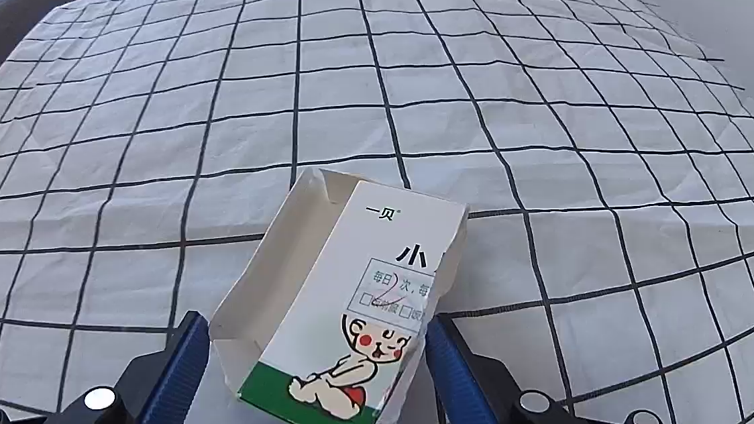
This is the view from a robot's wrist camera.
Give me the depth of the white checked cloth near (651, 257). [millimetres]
138 millimetres
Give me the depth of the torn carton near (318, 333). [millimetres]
111 millimetres
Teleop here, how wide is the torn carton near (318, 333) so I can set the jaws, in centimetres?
5.6 centimetres
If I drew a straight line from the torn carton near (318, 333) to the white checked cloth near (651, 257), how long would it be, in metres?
0.151 metres
